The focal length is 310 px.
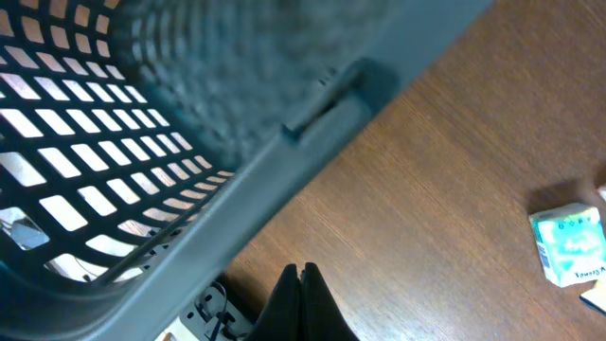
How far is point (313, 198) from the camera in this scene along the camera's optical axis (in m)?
0.37

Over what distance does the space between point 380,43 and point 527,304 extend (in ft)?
1.32

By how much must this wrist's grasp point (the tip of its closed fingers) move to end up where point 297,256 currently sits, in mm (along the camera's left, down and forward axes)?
(7, 70, 282)

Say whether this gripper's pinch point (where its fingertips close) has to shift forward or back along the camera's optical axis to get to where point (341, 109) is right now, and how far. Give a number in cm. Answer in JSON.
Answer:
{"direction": "back", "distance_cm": 1.9}

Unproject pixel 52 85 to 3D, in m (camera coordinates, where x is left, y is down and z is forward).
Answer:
(0.212, -0.072, 0.256)

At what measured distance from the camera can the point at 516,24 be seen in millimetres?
314

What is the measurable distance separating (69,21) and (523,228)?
519 millimetres

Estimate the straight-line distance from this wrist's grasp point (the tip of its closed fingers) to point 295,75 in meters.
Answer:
0.26

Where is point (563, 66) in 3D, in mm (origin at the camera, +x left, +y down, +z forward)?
(-267, -108, 313)

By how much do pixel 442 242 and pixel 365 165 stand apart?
12.5 centimetres

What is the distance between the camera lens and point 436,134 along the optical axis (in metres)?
0.34

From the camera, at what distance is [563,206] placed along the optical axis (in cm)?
32.8

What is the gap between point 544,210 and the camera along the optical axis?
0.33 meters

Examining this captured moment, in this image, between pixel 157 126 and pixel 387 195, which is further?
pixel 387 195

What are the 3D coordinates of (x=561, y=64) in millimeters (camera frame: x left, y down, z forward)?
(-265, -110, 313)

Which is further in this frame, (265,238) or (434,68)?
(265,238)

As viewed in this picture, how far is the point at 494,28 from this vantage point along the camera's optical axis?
1.040ft

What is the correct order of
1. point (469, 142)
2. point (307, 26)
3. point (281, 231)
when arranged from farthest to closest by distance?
1. point (281, 231)
2. point (469, 142)
3. point (307, 26)

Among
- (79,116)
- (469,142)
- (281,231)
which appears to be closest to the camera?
(79,116)

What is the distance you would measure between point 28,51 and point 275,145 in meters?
0.31

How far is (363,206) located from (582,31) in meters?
0.28

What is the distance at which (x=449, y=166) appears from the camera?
34.0cm

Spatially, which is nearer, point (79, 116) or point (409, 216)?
point (79, 116)

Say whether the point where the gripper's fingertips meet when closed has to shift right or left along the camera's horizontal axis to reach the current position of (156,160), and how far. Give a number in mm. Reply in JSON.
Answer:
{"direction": "left", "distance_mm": 138}

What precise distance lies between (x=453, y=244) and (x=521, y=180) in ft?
0.33

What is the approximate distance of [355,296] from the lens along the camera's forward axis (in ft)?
1.23

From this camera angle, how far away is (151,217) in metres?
0.24
